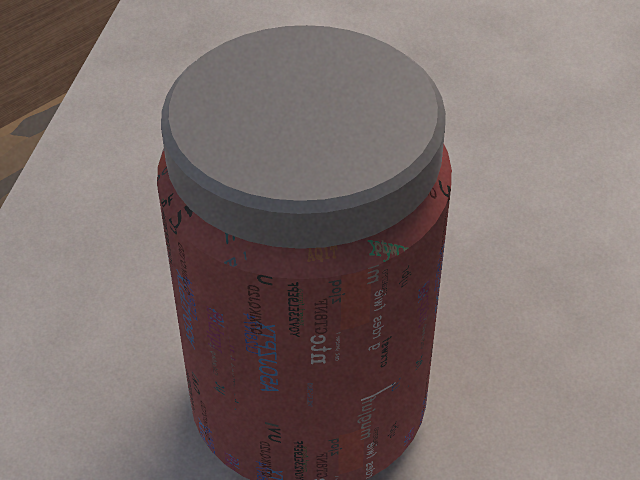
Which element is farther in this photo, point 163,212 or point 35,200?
point 35,200

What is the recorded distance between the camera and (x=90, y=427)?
1.116 feet

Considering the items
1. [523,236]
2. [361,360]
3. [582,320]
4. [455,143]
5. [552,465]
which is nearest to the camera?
[361,360]

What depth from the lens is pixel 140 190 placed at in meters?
0.41

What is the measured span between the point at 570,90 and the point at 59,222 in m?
0.21

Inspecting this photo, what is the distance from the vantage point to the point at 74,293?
37.7cm

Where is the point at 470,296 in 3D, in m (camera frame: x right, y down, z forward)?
(0.051, 0.019, 0.375)

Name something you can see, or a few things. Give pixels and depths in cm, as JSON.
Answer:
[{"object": "jar", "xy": [305, 248], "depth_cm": 25.0}]

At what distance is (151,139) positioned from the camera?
1.410ft

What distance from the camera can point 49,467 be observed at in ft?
1.08

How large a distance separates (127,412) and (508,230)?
0.15 meters

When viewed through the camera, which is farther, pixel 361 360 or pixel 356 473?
pixel 356 473

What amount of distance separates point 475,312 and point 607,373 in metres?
0.05

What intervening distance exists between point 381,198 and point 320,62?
0.153ft

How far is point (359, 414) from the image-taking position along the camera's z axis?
29.4 centimetres

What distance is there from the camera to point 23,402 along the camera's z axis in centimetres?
34.7

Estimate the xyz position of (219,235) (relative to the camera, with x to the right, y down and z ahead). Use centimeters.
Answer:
(-2.3, -0.1, 25.4)

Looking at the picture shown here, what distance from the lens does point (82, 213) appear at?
0.40 metres
